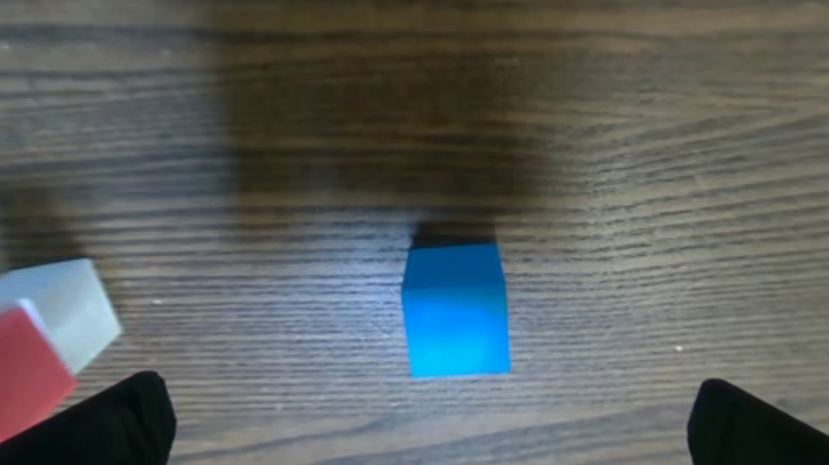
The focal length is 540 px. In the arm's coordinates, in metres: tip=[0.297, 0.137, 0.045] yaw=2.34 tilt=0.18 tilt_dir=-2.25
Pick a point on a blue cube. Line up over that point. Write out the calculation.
Blue cube: at (453, 294)
Going straight down, the gripper lands at: (433, 320)
Error right in the picture ≈ 0.004 m
Error up in the picture ≈ 0.007 m
Picture right, in the arm's axes = (cos(yaw), sin(yaw)) = (cos(2.34), sin(2.34)) = (-0.696, 0.718)
Picture up, in the arm's axes = (-sin(yaw), cos(yaw)) = (-0.718, -0.696)
Move = error right × picture right + error up × picture up = 0.004 × (-0.696, 0.718) + 0.007 × (-0.718, -0.696) = (-0.008, -0.002) m
Goal = tip + move = (0.297, 0.137) + (-0.008, -0.002) = (0.289, 0.135) m
Distance to move = √((-0.008)² + (-0.002)²) = 0.008 m
Already lined up (within 0.02 m)? 0.008 < 0.02, so yes
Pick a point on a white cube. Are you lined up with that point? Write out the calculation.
White cube: at (58, 288)
Going straight down, the gripper lands at: (433, 320)
Error right in the picture ≈ -0.103 m
Error up in the picture ≈ 0.001 m
Picture right, in the arm's axes = (cos(yaw), sin(yaw)) = (cos(2.34), sin(2.34)) = (-0.696, 0.718)
Picture up, in the arm's axes = (-sin(yaw), cos(yaw)) = (-0.718, -0.696)
Move = error right × picture right + error up × picture up = -0.103 × (-0.696, 0.718) + 0.001 × (-0.718, -0.696) = (0.071, -0.075) m
Goal = tip + move = (0.297, 0.137) + (0.071, -0.075) = (0.368, 0.062) m
Distance to move = √(0.071² + (-0.075)²) = 0.103 m
Lined up (within 0.02 m)? 0.103 ≥ 0.02, so no
